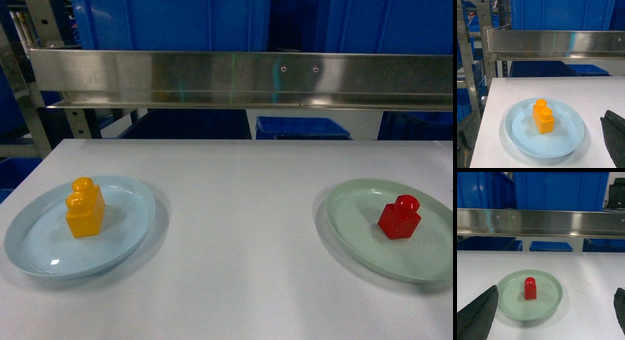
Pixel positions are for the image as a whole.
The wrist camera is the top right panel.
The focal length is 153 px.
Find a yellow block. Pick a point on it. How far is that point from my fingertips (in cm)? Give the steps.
Where the fingertips would meet: pixel (539, 119), depth ≈ 10.0 cm
Yellow block: pixel (542, 116), depth ≈ 32.8 cm
Ahead = object depth - fingertip depth = 32.8 - 10.0 = 22.8 cm
Right of the fingertips ≈ 2.7 cm
Down from the fingertips ≈ 4.5 cm
Straight-line distance = √(ahead² + right² + down²) = √(22.8² + 2.7² + 4.5²) = 23.4 cm
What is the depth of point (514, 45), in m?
0.494
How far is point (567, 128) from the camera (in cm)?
36.0
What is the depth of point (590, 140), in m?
0.333
